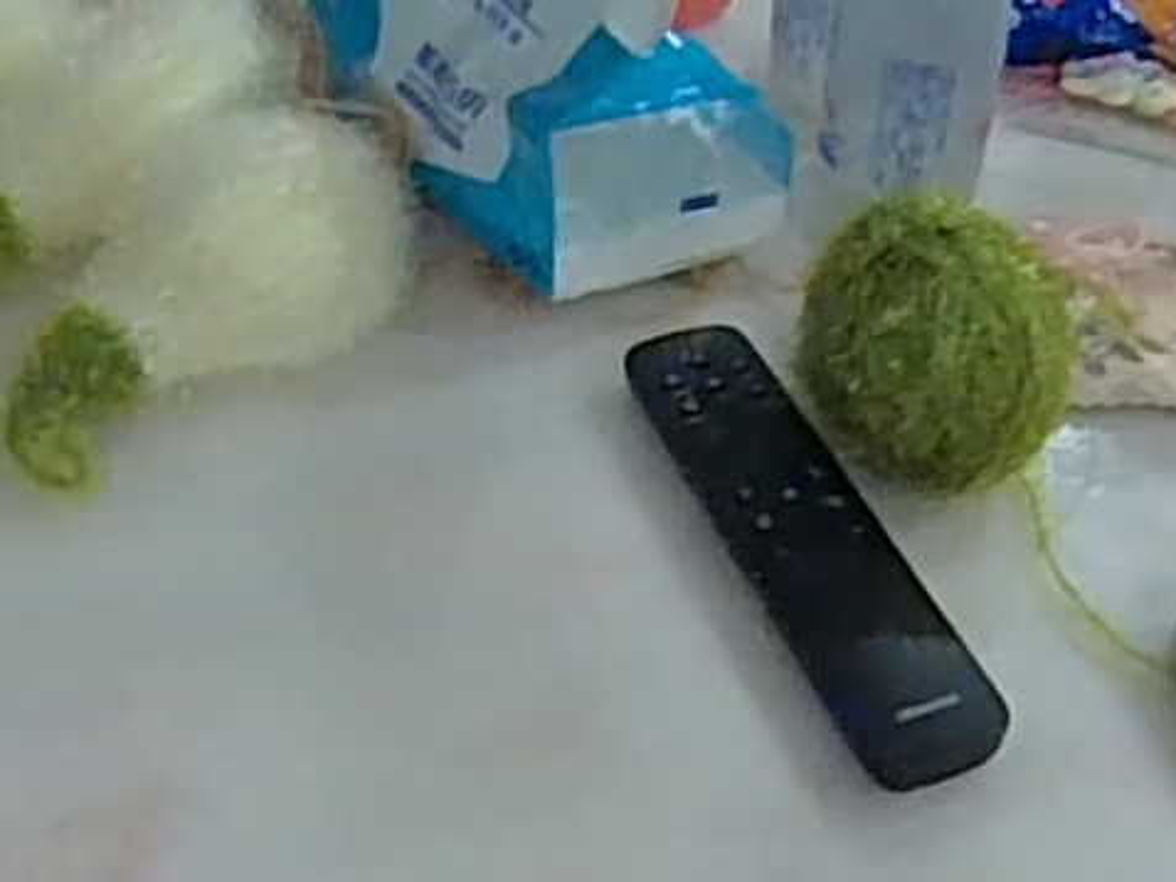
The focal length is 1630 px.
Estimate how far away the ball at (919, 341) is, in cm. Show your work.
Edge pixels: (936, 191), (936, 492)
Physical span parallel to the image plane ~ 8.5 cm
Span in the image = 492 - 191 = 301 px
Distance from the camera = focal length * physical span / span in the image = 1630 * 8.5 / 301 = 46.0 cm
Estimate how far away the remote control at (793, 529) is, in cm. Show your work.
Edge pixels: (667, 333), (960, 775)
Physical span parallel to the image plane ~ 14.6 cm
Span in the image = sqrt((960 - 667)**2 + (775 - 333)**2) = 530 px
Distance from the camera = focal length * physical span / span in the image = 1630 * 14.6 / 530 = 44.9 cm
